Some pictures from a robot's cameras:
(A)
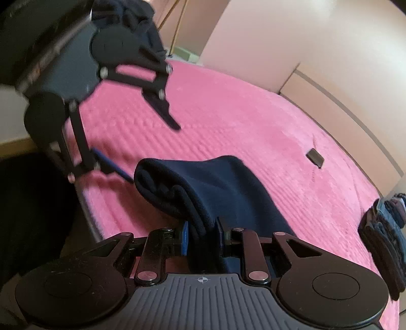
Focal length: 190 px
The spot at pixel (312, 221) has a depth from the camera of 34.4 cm.
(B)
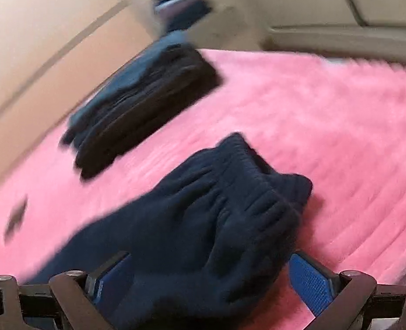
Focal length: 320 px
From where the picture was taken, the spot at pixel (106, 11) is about 177.2 cm away.
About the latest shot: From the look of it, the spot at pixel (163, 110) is 60.6 cm from the camera.
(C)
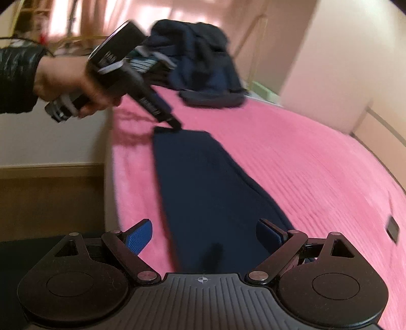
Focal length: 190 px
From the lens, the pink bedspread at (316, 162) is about 51.3 cm away.
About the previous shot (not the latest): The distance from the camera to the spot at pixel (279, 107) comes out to 43.8 cm.
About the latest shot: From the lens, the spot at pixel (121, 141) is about 30.2 cm away.
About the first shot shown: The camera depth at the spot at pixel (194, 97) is 53.9 cm.
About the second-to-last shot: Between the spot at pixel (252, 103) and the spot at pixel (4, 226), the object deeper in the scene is the spot at pixel (4, 226).
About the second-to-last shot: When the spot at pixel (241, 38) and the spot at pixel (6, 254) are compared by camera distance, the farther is the spot at pixel (241, 38).
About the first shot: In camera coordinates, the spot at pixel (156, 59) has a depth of 22.0 cm.
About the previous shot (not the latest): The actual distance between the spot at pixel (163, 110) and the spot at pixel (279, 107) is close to 24.5 cm.
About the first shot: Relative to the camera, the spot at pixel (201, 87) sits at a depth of 64.5 cm.
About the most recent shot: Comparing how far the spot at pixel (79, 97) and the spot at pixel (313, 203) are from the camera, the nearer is the spot at pixel (79, 97).
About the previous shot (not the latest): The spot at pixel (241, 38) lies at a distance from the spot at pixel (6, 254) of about 194.5 cm.
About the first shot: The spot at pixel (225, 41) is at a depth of 100.6 cm.
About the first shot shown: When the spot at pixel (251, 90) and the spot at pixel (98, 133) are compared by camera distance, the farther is the spot at pixel (251, 90).
